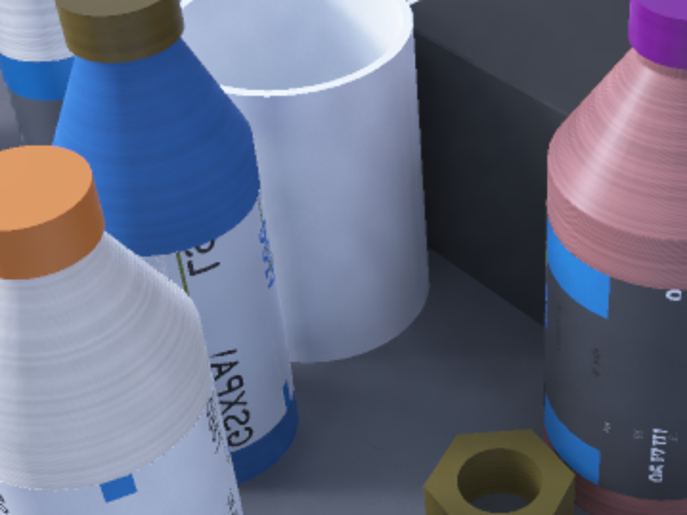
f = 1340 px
Is it pixel 56,184 or pixel 460,98 that's closer to the camera? Answer in a sentence.
Pixel 56,184 is nearer.

Checking: how far is the bottle @ 180,184 from my camera right now? Answer in a sentence.
That's 0.350 metres.

What's the camera depth reading for pixel 263,31? Answer in a sentence.
It's 0.463 metres away.

How far apart are pixel 596,491 and the bottle @ 180,184 in real space, point to point? Answer in a sentence.
They're about 0.151 metres apart.

